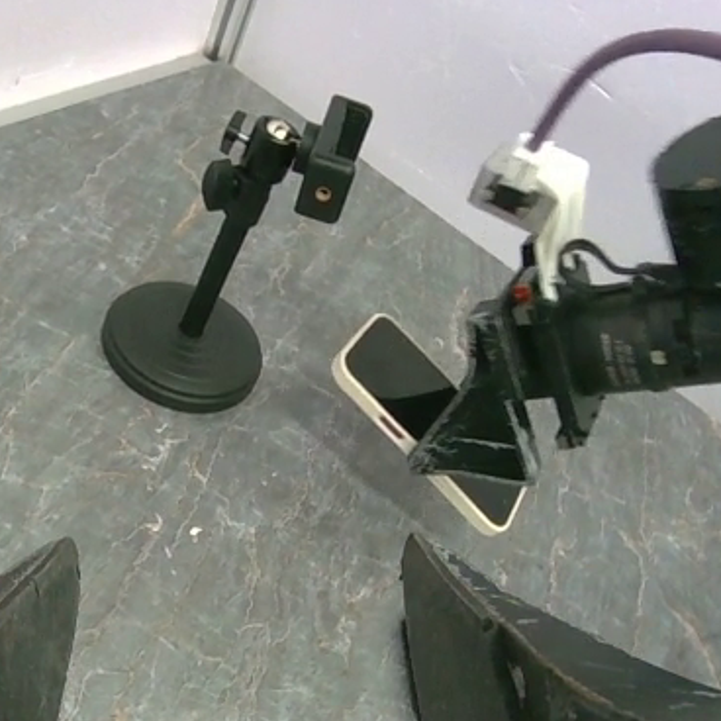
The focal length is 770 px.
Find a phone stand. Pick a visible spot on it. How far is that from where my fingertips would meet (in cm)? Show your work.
Where the fingertips would meet: pixel (239, 553), depth ≈ 14.9 cm
Phone stand: pixel (187, 351), depth ≈ 51.4 cm
Forward = object depth - fingertip depth = 51.4 - 14.9 = 36.5 cm
Right of the fingertips ≈ -3.9 cm
Down from the fingertips ≈ -8.9 cm
Distance = √(forward² + right² + down²) = √(36.5² + (-3.9)² + (-8.9)²) = 37.8 cm
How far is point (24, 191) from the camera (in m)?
0.583
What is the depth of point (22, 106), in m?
0.650
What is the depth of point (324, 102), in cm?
83.8
